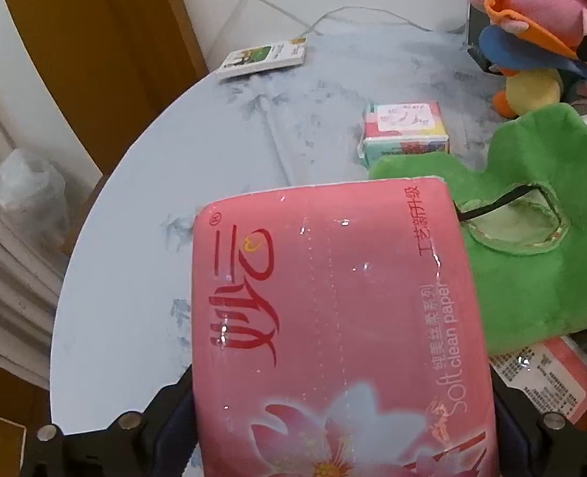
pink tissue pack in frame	Yes
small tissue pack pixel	(403, 129)
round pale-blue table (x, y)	(139, 277)
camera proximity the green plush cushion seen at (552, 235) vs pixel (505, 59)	green plush cushion seen at (552, 235)
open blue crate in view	No
